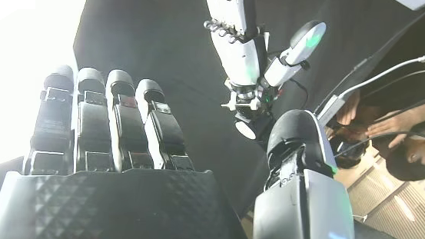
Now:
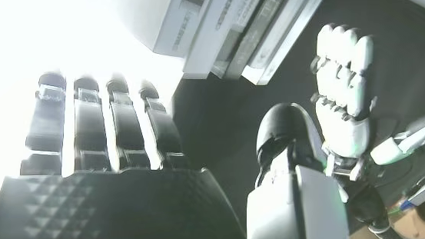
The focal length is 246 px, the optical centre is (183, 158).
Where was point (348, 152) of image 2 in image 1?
[247, 81]
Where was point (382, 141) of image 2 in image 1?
[270, 62]
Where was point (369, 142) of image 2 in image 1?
[259, 66]
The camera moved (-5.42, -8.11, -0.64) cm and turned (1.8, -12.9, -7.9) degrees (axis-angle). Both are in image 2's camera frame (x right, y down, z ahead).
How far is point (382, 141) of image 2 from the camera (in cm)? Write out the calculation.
In image 1: (270, 62)
Lens distortion: too large to triangulate
Depth by eye ≈ 32.5 cm
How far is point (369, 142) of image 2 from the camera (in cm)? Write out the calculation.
In image 1: (259, 66)
Lens distortion: too large to triangulate
Depth by eye ≈ 33.5 cm
